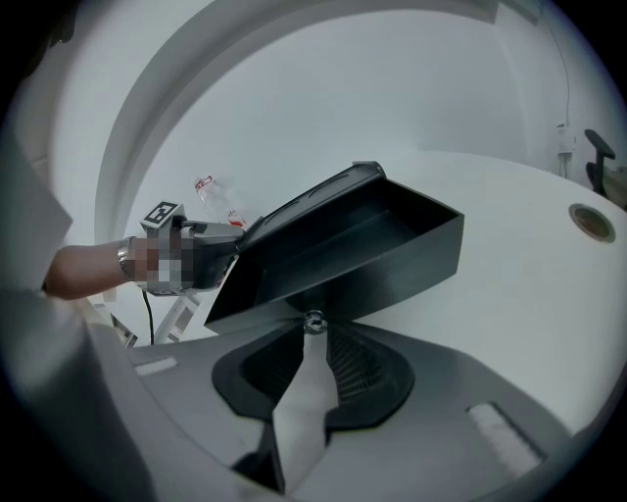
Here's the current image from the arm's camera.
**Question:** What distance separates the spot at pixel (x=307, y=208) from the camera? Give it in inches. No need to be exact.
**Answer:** About 7 inches.

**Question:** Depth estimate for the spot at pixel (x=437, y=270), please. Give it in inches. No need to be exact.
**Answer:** About 4 inches.

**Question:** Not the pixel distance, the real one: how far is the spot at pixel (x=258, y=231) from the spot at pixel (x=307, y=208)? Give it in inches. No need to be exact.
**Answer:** About 4 inches.

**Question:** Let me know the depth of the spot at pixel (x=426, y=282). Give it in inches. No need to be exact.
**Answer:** About 4 inches.

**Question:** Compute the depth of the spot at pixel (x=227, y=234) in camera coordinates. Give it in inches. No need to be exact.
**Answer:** About 8 inches.

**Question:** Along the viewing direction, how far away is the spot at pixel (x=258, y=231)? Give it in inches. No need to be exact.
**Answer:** About 10 inches.

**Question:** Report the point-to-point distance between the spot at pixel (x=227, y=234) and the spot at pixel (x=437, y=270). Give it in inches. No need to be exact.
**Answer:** About 10 inches.

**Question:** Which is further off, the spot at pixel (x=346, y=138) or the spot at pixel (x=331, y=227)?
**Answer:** The spot at pixel (x=346, y=138).

